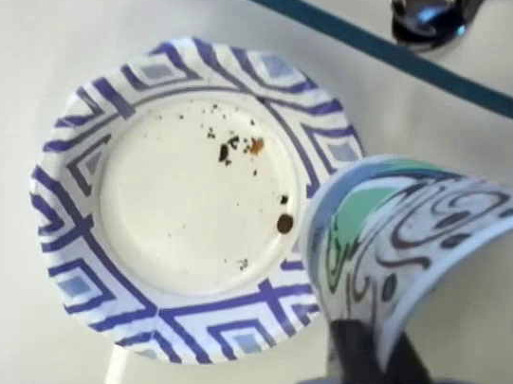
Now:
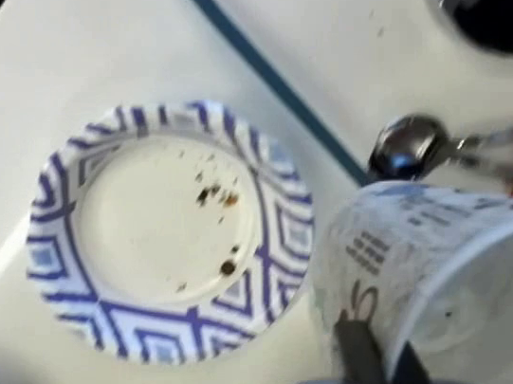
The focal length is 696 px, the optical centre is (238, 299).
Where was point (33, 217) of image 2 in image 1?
[45, 247]
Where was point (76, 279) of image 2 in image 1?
[124, 297]
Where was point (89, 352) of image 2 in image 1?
[174, 370]
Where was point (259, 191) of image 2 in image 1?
[279, 120]
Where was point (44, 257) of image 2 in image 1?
[77, 286]
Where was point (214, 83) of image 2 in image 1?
[179, 18]
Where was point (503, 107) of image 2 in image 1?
out of view
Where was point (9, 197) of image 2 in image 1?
[26, 238]
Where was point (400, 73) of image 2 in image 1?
out of view
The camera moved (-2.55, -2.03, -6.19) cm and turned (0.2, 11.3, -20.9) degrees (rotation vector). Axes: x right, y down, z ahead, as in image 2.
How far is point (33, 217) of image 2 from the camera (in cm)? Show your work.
In image 1: (45, 247)
Lens distortion: small
With the camera's turn undone = (45, 247) rotated by (-0.2, -11.3, 20.9) degrees = (-76, 149)
Shift in x = -76 − 33 = -109 px
Pixels from centre = -76 − 238 = -314 px
Depth = (focal length × move right − pixels from centre × move ahead) ÷ shift = (696 × (-2.55) − (-314) × (-6.19)) ÷ (-109) = (-1774.8 − 1943.66) ÷ (-109) = -3718.46 ÷ (-109) = 34.1 cm
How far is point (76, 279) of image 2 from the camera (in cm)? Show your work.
In image 1: (124, 297)
Lens distortion: small
With the camera's turn undone = (124, 297) rotated by (-0.2, -11.3, 20.9) degrees = (-12, 231)
Shift in x = -12 − 76 = -88 px
Pixels from centre = -12 − 238 = -250 px
Depth = (focal length × move right − pixels from centre × move ahead) ÷ shift = (696 × (-2.55) − (-250) × (-6.19)) ÷ (-88) = (-1774.8 − 1547.5) ÷ (-88) = -3322.3 ÷ (-88) = 37.8 cm
